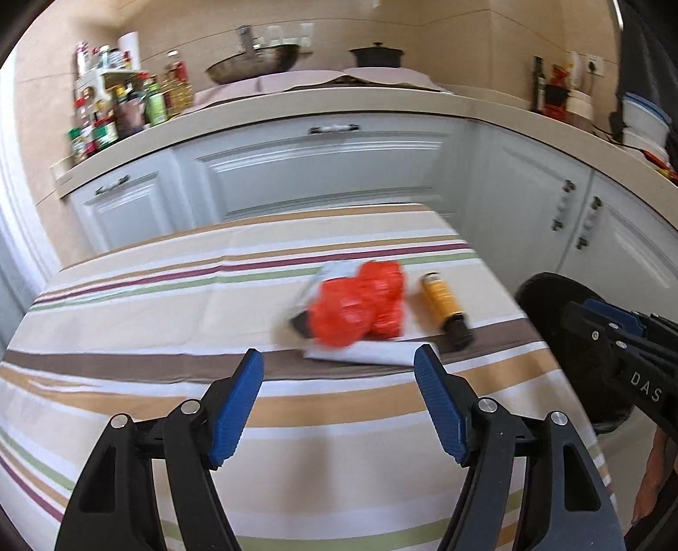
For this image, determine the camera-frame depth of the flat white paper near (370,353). That's 7.2 inches.
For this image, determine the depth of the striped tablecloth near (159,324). That's 8.7 inches.
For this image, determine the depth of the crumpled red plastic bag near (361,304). That's 6.6 inches.
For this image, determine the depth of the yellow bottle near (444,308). That's 7.8 inches.
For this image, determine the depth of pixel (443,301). That's 8.0 inches.
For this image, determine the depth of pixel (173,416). That's 2.5 inches.
